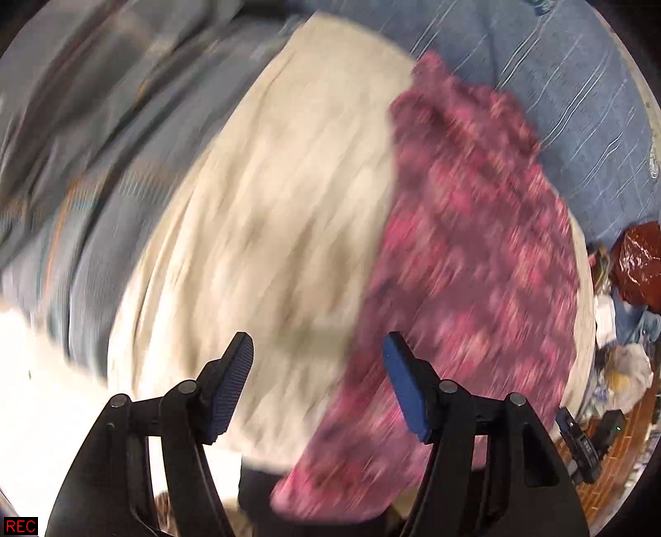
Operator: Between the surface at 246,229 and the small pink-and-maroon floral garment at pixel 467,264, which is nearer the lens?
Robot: The surface at 246,229.
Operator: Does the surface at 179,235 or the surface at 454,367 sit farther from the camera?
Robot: The surface at 454,367.
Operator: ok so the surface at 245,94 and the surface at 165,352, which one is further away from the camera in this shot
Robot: The surface at 245,94.
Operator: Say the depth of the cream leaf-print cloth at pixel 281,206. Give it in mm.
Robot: 157 mm.
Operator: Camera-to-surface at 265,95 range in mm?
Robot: 172 mm.
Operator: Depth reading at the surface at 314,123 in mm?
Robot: 177 mm.
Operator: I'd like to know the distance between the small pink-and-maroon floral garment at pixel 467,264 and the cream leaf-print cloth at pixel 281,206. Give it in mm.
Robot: 156 mm.
